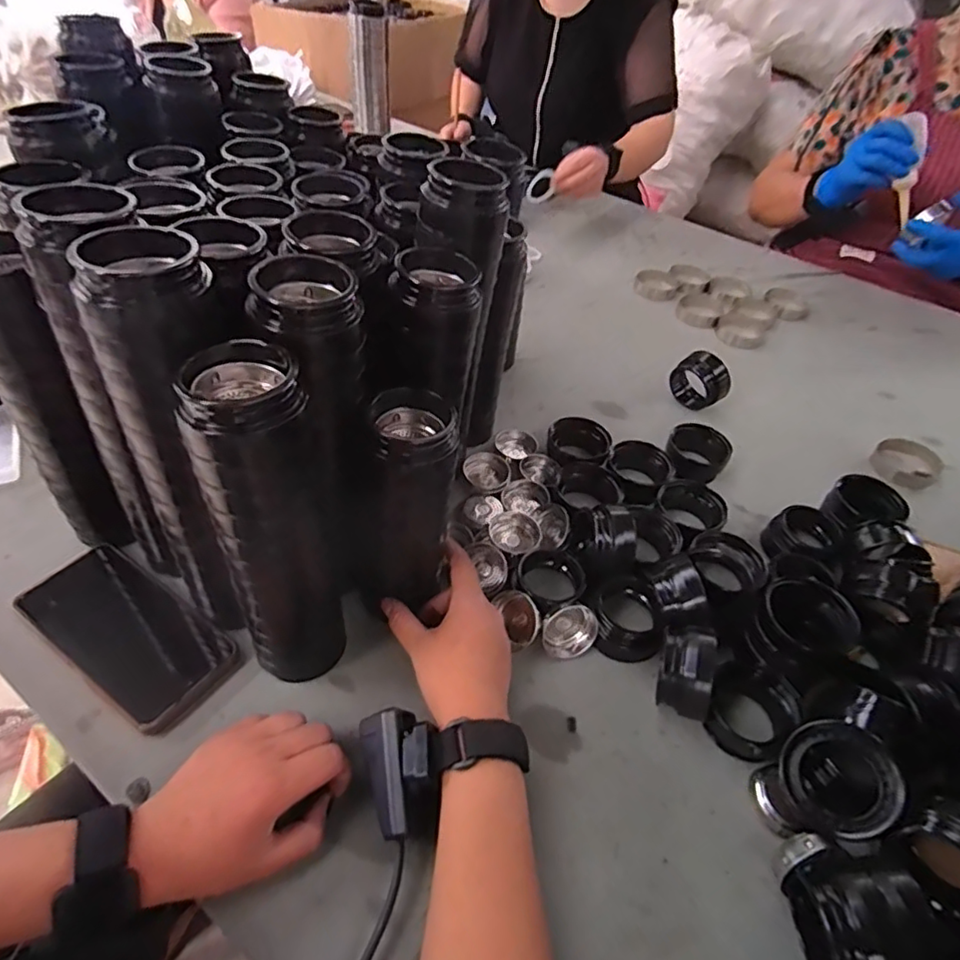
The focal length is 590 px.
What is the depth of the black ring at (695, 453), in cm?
62.2
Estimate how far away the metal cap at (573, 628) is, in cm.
45.9
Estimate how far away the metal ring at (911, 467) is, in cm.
65.8
